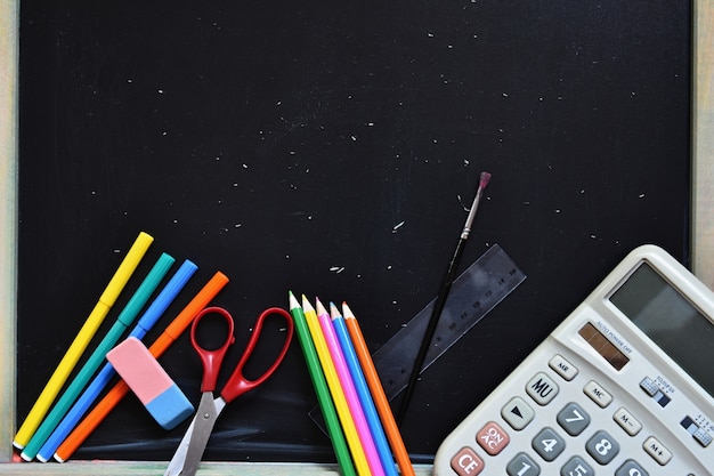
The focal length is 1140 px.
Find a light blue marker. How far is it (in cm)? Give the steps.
Position in the image: (108, 369)
Endpoints: (40, 460), (193, 264)
Apparent span = √((193 - 40)² + (460 - 264)²) = 249 px
True span ≈ 14.7 cm
Distance = focal length × true span / apparent span = 1140 × 14.7 / 249 = 67.3 cm
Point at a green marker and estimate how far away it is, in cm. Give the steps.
Position in the image: (104, 347)
Endpoints: (26, 459), (170, 256)
Apparent span = √((170 - 26)² + (459 - 256)²) = 249 px
True span ≈ 14.8 cm
Distance = focal length × true span / apparent span = 1140 × 14.8 / 249 = 67.8 cm
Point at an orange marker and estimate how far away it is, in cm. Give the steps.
Position in the image: (155, 352)
Endpoints: (57, 459), (224, 274)
Apparent span = √((224 - 57)² + (459 - 274)²) = 249 px
True span ≈ 14.8 cm
Distance = focal length × true span / apparent span = 1140 × 14.8 / 249 = 67.8 cm
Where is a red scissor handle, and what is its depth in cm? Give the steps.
Position in the image: (237, 373)
Endpoints: (227, 402), (285, 311)
Apparent span = √((285 - 227)² + (402 - 311)²) = 108 px
True span ≈ 6.4 cm
Distance = focal length × true span / apparent span = 1140 × 6.4 / 108 = 67.6 cm
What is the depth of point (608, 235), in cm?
69.7
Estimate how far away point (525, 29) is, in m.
0.701
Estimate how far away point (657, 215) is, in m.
0.699
